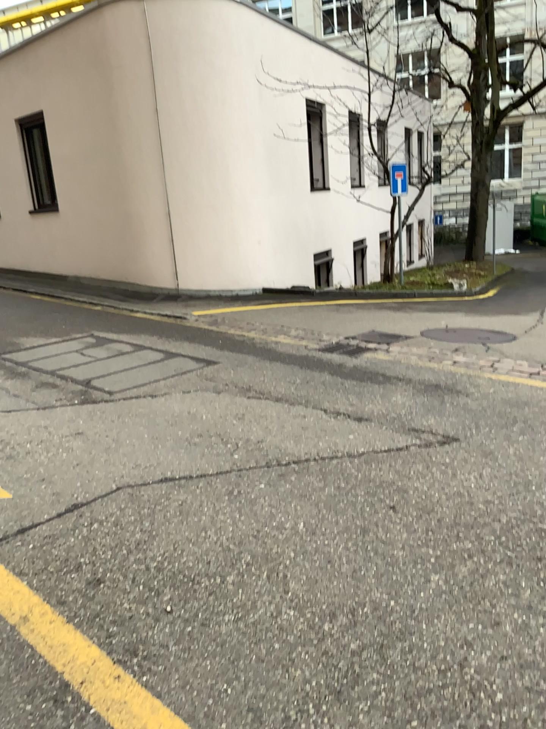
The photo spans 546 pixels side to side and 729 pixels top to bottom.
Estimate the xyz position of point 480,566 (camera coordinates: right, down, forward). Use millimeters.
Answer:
(848, 853, 2467)

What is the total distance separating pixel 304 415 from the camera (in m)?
4.19

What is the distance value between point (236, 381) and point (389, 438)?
156 cm

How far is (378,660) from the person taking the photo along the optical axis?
1988mm

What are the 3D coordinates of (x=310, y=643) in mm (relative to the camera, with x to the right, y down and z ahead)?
(131, 980, 2076)

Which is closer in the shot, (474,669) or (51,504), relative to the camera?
(474,669)

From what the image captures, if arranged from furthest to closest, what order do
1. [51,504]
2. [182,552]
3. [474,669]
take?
[51,504], [182,552], [474,669]

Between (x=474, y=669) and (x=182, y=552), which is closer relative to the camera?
(x=474, y=669)

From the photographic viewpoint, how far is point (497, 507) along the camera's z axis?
2930mm

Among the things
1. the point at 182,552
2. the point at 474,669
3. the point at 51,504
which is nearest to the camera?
the point at 474,669

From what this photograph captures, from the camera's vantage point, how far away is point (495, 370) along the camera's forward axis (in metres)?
4.98

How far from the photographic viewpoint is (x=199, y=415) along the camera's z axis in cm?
424

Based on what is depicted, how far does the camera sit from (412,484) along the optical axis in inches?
126

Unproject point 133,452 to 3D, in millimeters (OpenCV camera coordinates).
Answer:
(-841, 585, 3697)

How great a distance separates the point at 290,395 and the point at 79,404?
159cm

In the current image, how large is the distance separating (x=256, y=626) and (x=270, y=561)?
0.41 m

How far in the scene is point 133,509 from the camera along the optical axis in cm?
303

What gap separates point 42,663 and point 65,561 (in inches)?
24.3

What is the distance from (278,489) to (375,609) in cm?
103

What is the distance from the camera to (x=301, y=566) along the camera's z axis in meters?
2.51

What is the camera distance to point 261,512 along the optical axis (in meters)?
2.95

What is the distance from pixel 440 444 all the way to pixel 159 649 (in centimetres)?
218
